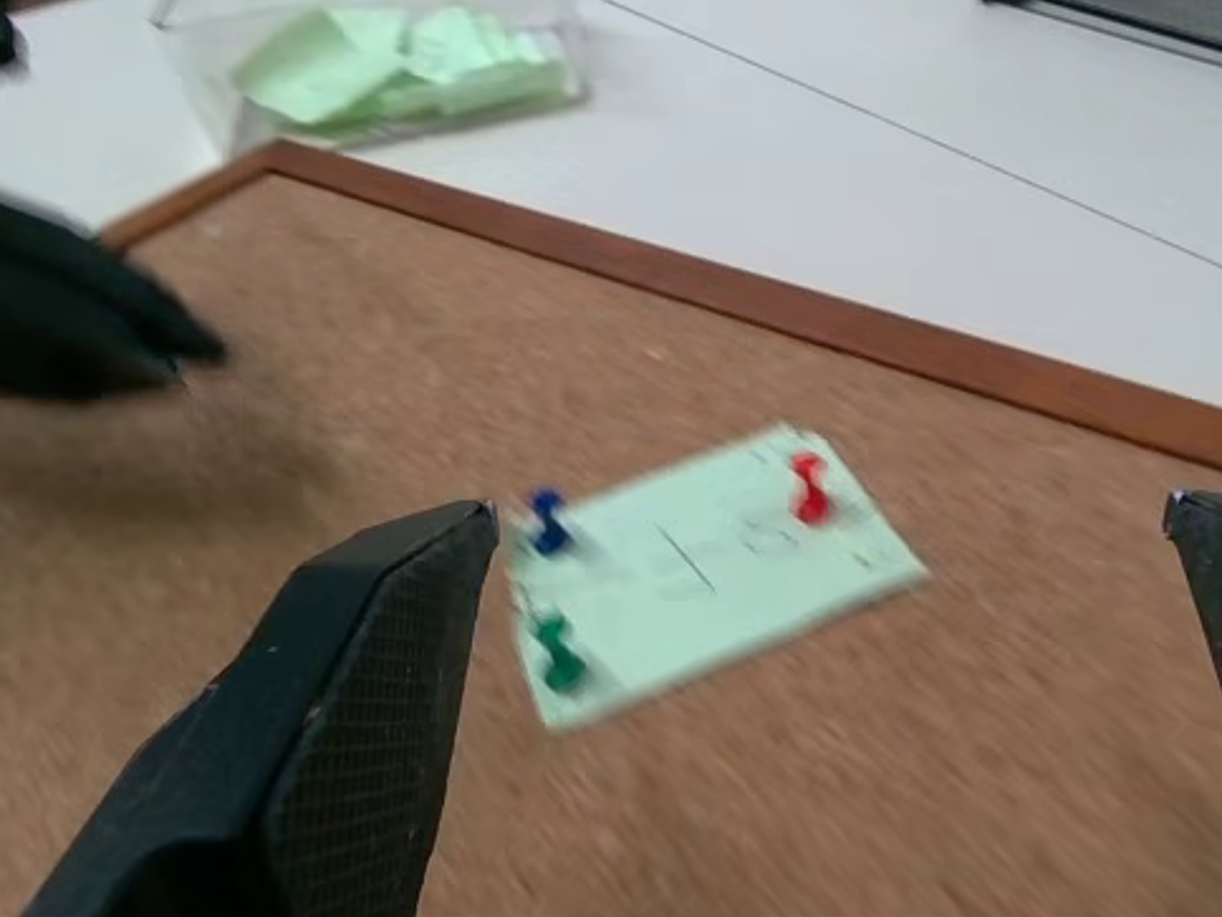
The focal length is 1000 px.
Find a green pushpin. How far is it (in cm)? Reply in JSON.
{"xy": [564, 673], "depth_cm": 17.6}
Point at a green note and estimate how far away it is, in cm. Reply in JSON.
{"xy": [688, 572], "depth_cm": 19.3}
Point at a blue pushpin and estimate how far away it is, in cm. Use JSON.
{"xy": [554, 539], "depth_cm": 19.9}
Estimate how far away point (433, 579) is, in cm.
8.5
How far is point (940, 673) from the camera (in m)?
0.172
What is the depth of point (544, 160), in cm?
35.4
